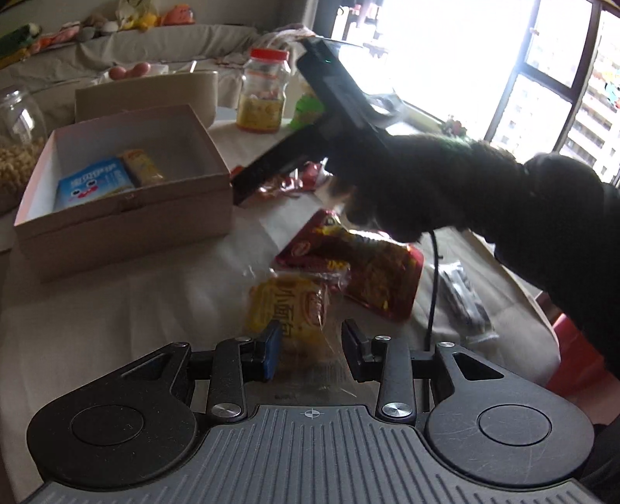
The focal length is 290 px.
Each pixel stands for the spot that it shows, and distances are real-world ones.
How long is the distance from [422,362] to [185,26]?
2189 millimetres

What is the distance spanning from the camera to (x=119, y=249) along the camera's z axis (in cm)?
20.9

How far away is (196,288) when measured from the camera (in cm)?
21.9

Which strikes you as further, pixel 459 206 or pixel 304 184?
pixel 304 184

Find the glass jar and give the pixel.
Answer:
[18, 142]

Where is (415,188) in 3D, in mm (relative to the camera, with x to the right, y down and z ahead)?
(79, -52, 206)

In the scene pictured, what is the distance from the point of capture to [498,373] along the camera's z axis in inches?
2.67

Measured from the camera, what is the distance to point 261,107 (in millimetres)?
430

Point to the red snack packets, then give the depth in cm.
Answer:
(371, 263), 26.0 cm

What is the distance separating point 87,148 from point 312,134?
0.301 m

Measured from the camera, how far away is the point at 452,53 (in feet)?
6.970

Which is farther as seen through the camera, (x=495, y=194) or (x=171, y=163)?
(x=171, y=163)

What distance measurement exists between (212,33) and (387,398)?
7.234 ft

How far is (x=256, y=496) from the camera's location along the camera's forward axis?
38mm

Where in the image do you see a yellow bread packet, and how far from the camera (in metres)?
(288,310), 0.162 metres

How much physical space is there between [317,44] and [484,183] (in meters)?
0.168

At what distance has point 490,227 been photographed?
0.714 feet

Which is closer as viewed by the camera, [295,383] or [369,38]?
[295,383]

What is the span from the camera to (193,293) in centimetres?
21.4

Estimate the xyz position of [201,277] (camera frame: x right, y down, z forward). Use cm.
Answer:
(-9.0, 1.7, 22.7)
